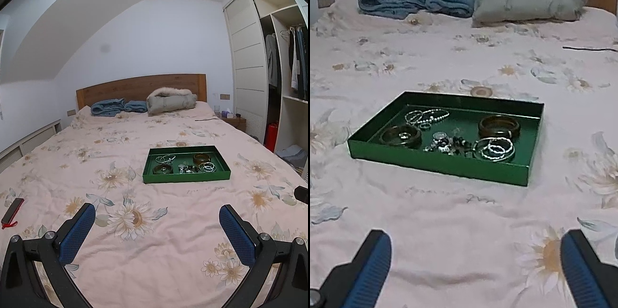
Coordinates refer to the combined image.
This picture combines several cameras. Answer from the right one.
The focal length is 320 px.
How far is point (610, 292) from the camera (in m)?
0.08
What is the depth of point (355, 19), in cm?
161.5
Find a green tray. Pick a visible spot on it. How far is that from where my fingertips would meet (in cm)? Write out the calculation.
Where the fingertips would meet: pixel (478, 237), depth: about 12.9 cm
Green tray: pixel (397, 152), depth: about 47.9 cm
Ahead = object depth - fingertip depth = 47.9 - 12.9 = 35.0 cm
Right of the fingertips: about -12.1 cm
Down from the fingertips: about -3.1 cm
Total distance = sqrt(ahead^2 + right^2 + down^2) = sqrt(35.0^2 + (-12.1)^2 + (-3.1)^2) = 37.2 cm
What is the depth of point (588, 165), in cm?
46.8
